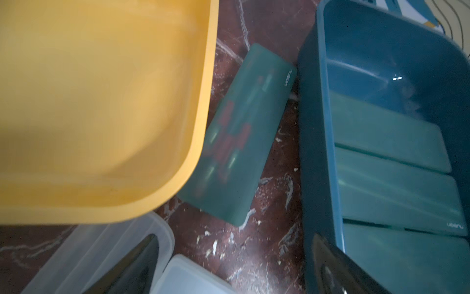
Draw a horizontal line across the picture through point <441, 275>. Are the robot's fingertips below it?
No.

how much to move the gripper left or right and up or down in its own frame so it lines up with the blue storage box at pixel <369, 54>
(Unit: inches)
It's 8.5 in to the right and 3.6 in up in the gripper's frame.

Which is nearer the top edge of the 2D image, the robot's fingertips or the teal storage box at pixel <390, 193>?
The teal storage box at pixel <390, 193> is nearer the top of the 2D image than the robot's fingertips.

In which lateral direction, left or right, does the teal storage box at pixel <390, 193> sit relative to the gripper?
right

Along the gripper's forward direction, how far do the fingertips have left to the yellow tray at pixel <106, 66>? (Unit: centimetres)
Still 13.7 cm.

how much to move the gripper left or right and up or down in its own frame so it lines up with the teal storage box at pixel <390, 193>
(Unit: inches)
To line the gripper up with the teal storage box at pixel <390, 193> in its own frame, it should move 7.2 in to the right and 1.7 in down.

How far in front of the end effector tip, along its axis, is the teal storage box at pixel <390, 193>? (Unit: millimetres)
Roughly 84 mm.

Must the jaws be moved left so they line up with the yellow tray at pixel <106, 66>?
yes

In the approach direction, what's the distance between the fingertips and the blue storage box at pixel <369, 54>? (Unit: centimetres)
Approx. 23.4 cm.

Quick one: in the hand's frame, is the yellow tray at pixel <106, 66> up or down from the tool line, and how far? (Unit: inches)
The gripper's vertical error to the yellow tray at pixel <106, 66>, expressed in its own frame, is 3.1 in up.

